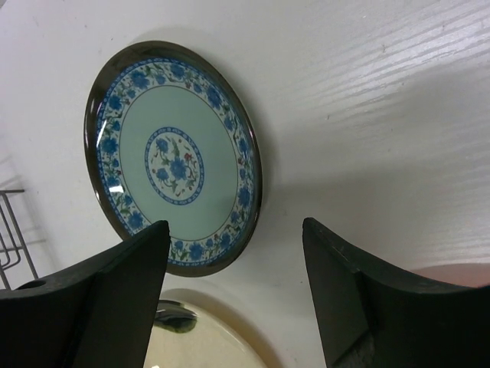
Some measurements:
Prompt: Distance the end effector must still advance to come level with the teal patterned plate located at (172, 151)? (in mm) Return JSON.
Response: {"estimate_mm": 71}

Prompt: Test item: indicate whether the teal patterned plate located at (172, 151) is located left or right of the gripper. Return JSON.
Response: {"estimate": "left"}

